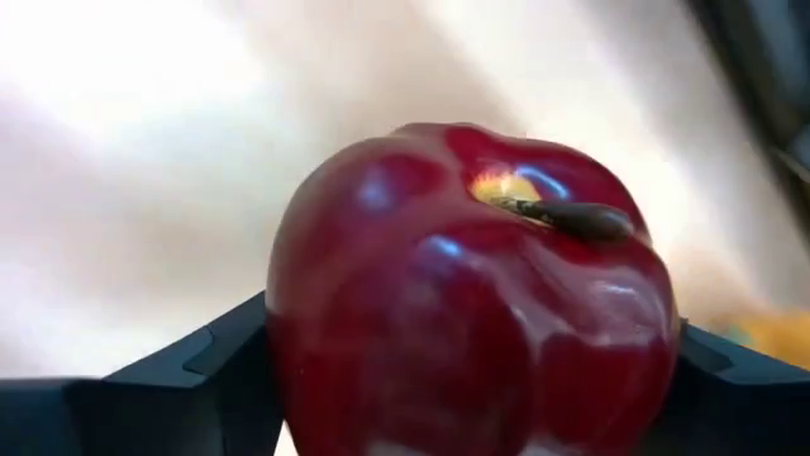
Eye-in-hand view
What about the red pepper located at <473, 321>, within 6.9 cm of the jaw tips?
yes
